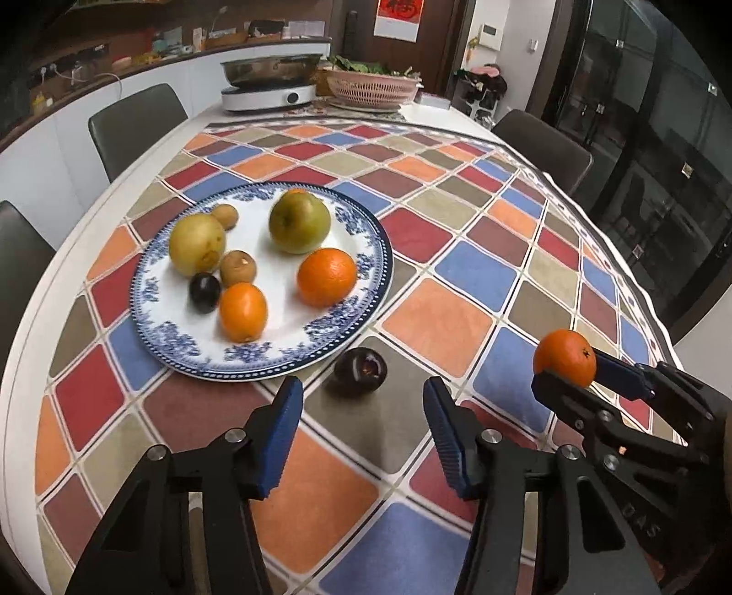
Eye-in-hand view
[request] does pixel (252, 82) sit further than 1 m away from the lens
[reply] No.
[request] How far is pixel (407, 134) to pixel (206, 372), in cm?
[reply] The distance separating pixel (407, 134) and pixel (206, 372) is roughly 53.4 cm.
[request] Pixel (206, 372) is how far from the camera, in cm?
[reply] From the lens, pixel (206, 372) is about 14.1 cm away.
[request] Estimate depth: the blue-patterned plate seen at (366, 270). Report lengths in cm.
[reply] The z-distance from the camera to the blue-patterned plate seen at (366, 270) is 20.6 cm.
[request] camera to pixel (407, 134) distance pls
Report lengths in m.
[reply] The estimated depth of pixel (407, 134) from the camera is 0.469 m.
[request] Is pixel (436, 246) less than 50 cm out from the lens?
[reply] Yes.
